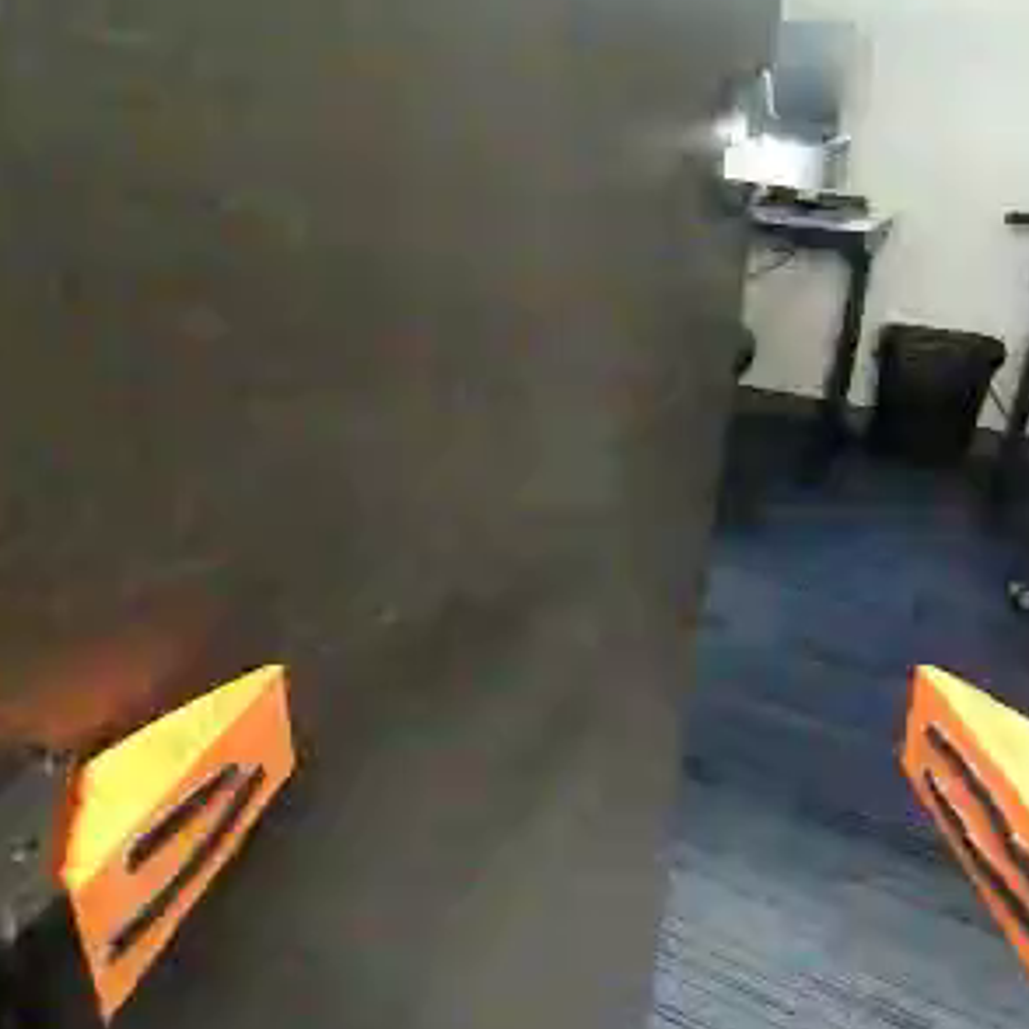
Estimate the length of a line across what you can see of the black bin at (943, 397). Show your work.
Physical span ≈ 33.4 cm
Opposite edges: (875, 389), (982, 402)
Span in the image = √((982 - 875)² + (402 - 389)²) = 108 px
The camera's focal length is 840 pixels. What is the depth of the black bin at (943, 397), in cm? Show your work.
Distance from the camera = focal length · physical span / span in the image = 840 · 33.4 / 108 = 259.8 cm
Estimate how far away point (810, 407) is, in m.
3.130
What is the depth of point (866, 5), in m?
2.558
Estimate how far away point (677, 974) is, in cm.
108.0
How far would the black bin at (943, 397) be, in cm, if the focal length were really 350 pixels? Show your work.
Distance from the camera = focal length · physical span / span in the image = 350 · 33.4 / 108 = 108.2 cm
